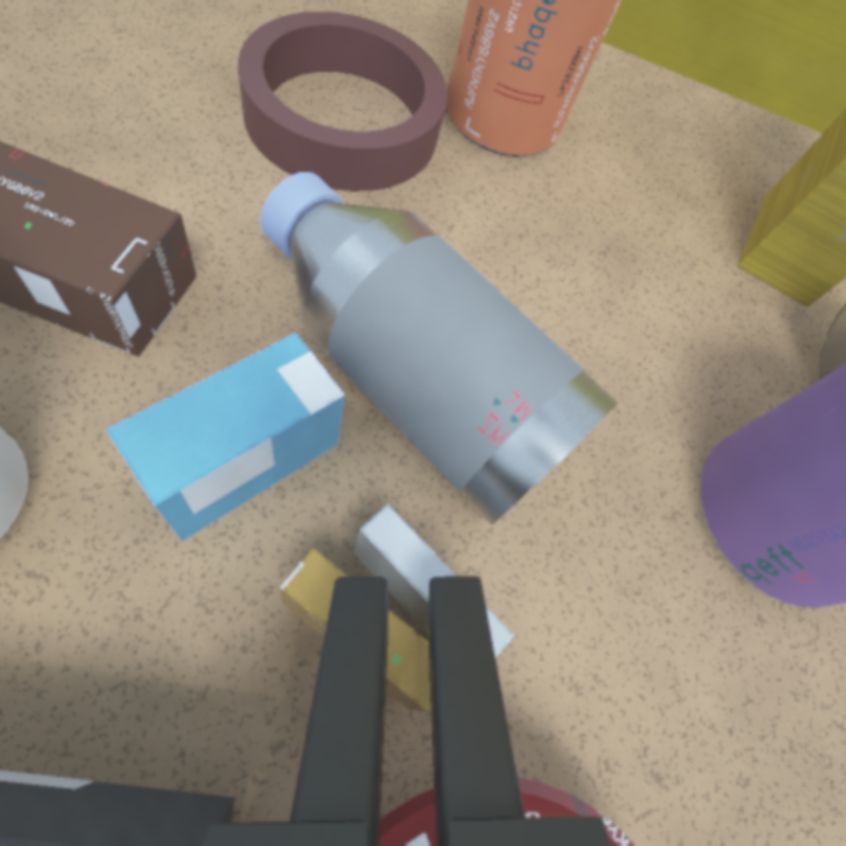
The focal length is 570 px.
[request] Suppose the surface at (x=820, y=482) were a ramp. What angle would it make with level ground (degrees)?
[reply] 90 degrees.
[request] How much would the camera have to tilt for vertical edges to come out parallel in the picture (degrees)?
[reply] 62 degrees.
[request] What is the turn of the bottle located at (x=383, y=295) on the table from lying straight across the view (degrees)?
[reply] 46 degrees.
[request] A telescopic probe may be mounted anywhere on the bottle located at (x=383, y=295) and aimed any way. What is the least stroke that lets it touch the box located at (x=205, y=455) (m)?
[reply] 0.010 m.
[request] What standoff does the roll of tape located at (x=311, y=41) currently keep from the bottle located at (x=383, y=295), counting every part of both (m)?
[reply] 0.035 m.
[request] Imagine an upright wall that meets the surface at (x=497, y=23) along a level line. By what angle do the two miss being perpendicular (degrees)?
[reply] 90 degrees.
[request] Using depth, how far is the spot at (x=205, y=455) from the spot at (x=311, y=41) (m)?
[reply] 0.238 m.
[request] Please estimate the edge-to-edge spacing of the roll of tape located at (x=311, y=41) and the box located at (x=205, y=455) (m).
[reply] 0.110 m.
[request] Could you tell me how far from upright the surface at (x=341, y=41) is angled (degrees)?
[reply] 0 degrees.
